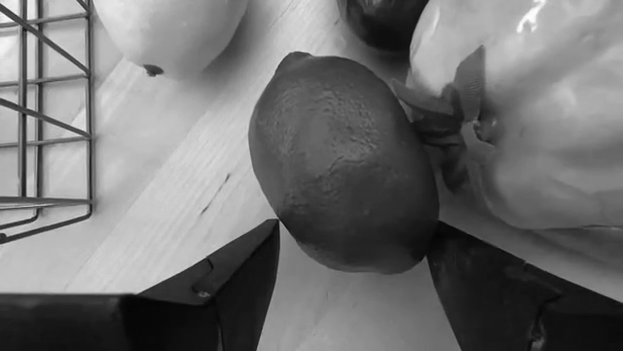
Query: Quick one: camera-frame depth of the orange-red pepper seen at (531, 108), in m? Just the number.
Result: 0.068
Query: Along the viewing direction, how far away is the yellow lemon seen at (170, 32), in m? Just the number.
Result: 0.098
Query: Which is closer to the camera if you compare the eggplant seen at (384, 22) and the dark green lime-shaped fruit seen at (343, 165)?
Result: dark green lime-shaped fruit
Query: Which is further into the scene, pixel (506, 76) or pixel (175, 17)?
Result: pixel (175, 17)
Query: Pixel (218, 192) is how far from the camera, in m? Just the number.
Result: 0.132
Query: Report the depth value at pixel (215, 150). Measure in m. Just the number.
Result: 0.133
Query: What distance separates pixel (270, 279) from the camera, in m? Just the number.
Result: 0.095
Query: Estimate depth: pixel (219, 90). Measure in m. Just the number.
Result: 0.134
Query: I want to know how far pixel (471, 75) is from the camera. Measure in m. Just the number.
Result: 0.072
